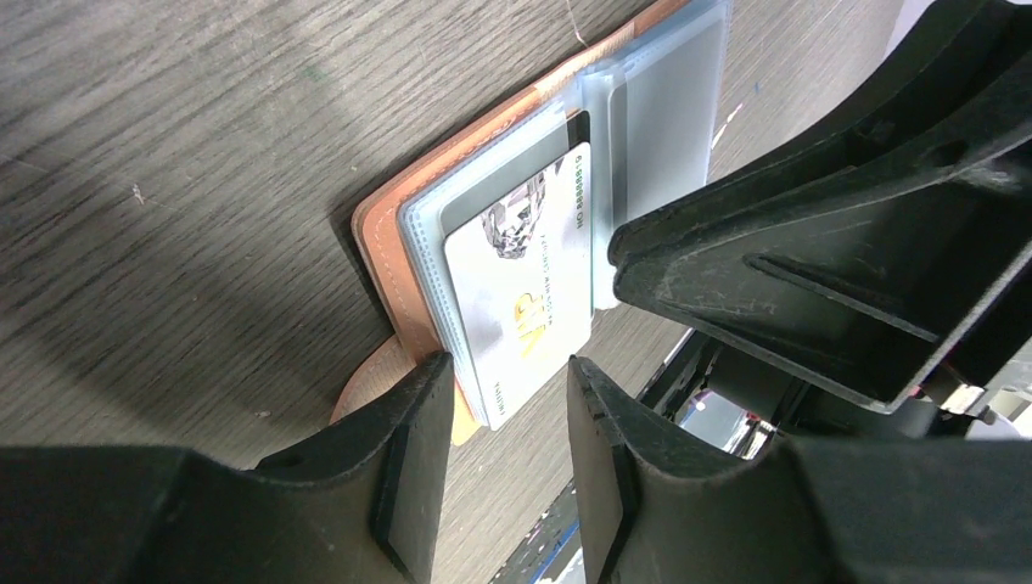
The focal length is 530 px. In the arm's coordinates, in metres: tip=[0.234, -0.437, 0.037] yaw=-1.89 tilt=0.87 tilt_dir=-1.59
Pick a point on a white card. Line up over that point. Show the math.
White card: pixel (523, 285)
Where the gripper would land: (490, 348)
Offset right in the image: about 0.014 m
Offset up in the image: about 0.016 m
Image right, in the arm's axes = (cos(yaw), sin(yaw)) = (cos(-1.89), sin(-1.89)) = (-0.314, -0.949)
Image up, in the arm's axes = (-sin(yaw), cos(yaw)) = (0.949, -0.314)
Move = offset right * image right + offset up * image up = 0.014 * (-0.314, -0.949) + 0.016 * (0.949, -0.314) = (0.011, -0.018) m
Goal = tip + move = (0.234, -0.437) + (0.011, -0.018) = (0.245, -0.455) m
Length of the move = sqrt(0.011^2 + (-0.018)^2) = 0.021 m
Lined up already (within 0.02 m)? 0.021 >= 0.02, so no
